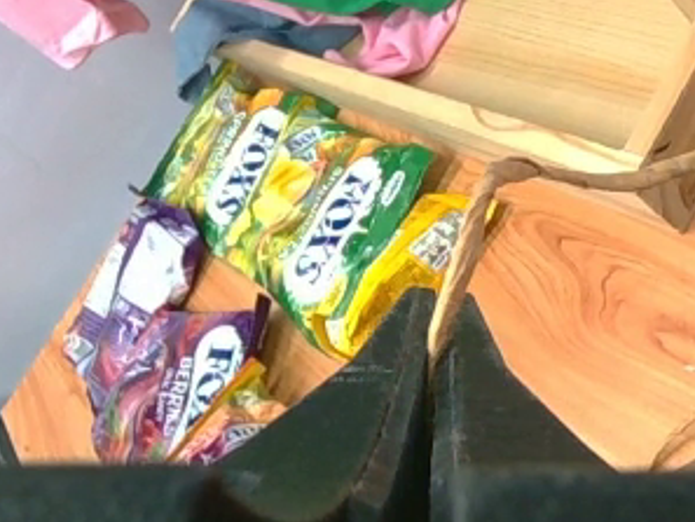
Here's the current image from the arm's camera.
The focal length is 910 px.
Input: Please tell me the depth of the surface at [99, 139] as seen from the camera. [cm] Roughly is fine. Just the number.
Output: 88
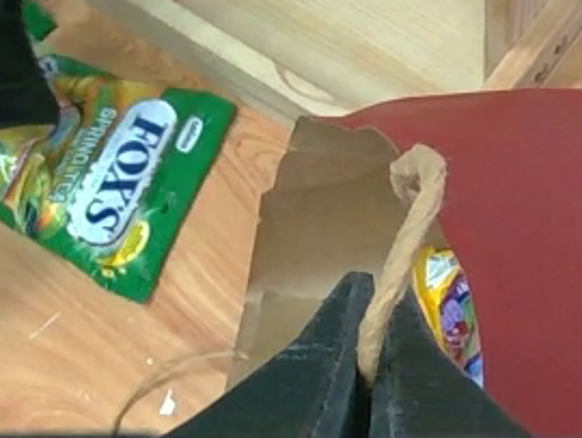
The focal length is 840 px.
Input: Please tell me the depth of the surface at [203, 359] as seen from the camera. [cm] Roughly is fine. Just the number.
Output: 50
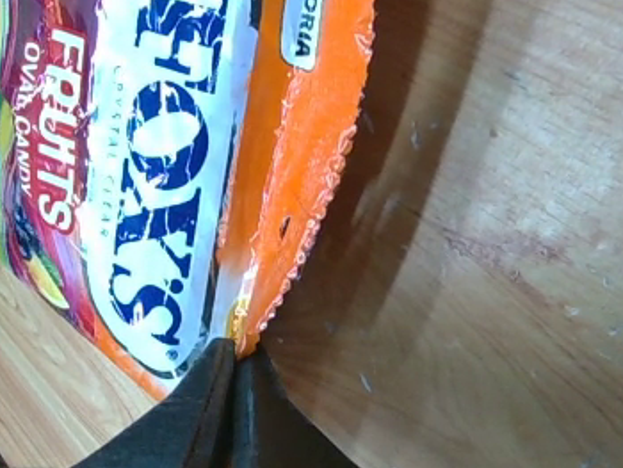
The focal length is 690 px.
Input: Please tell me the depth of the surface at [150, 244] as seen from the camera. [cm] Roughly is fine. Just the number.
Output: 15
